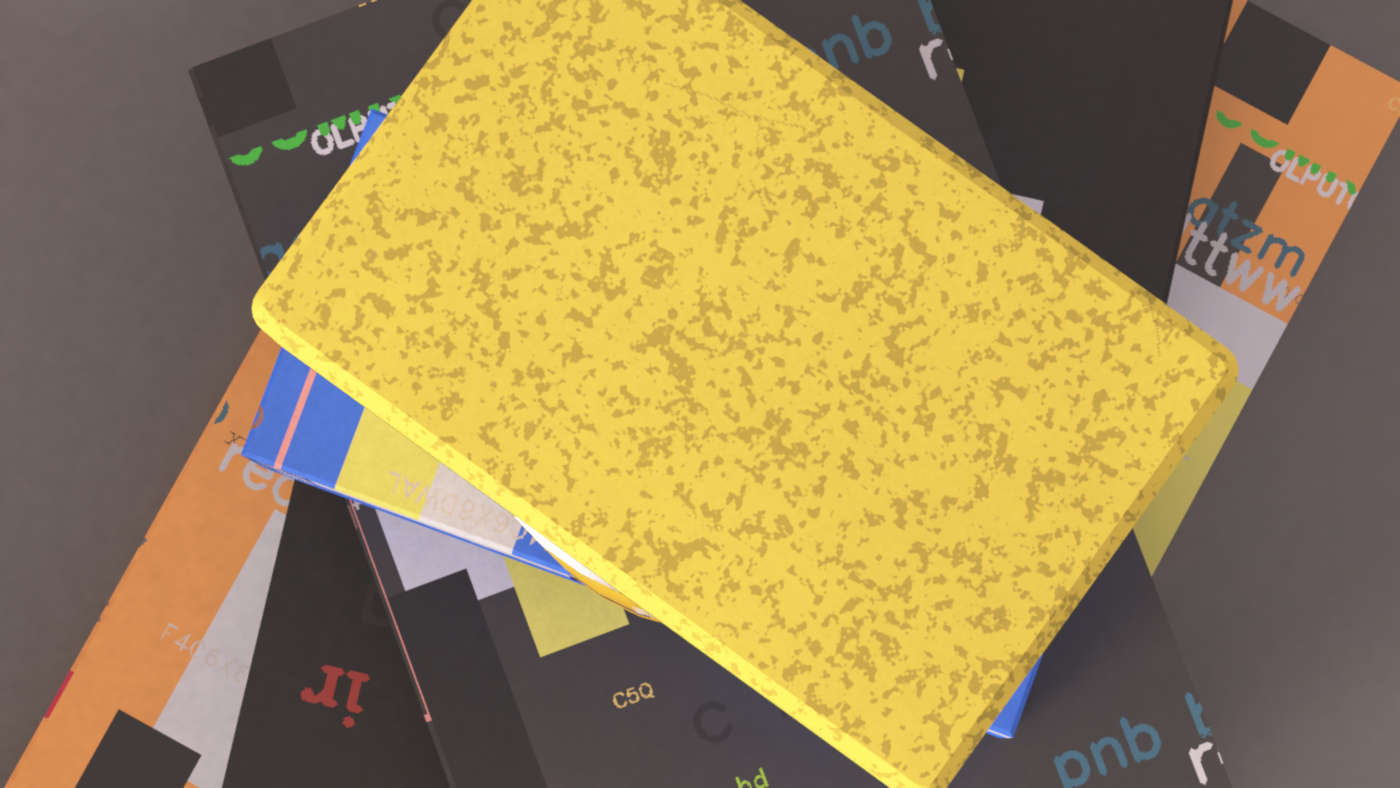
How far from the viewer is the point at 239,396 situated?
711 millimetres

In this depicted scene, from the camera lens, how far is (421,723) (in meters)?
0.691

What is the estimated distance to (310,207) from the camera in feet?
2.245

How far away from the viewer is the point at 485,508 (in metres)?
0.647

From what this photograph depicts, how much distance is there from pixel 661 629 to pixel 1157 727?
8.7 centimetres

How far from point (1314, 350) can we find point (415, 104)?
263mm

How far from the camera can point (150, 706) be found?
70.6cm

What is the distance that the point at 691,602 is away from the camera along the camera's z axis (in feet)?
1.653

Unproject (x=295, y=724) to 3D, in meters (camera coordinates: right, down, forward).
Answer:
(-0.071, 0.058, 0.691)

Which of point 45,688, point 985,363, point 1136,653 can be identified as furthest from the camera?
point 45,688

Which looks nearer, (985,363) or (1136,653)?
(985,363)

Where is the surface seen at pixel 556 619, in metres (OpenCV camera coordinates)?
(-0.025, 0.039, 0.678)

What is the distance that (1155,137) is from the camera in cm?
69.9

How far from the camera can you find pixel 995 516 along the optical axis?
1.655 feet

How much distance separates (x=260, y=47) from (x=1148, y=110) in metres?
0.158

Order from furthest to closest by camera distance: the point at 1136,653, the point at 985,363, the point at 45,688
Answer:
the point at 45,688 → the point at 1136,653 → the point at 985,363

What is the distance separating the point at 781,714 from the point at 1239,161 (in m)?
0.134

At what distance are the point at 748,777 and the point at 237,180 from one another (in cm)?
13.6

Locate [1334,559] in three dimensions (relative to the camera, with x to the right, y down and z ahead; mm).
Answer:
(116, 30, 720)

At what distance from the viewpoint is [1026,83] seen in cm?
70.0

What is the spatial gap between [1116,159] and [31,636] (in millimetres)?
216

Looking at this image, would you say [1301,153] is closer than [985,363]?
No
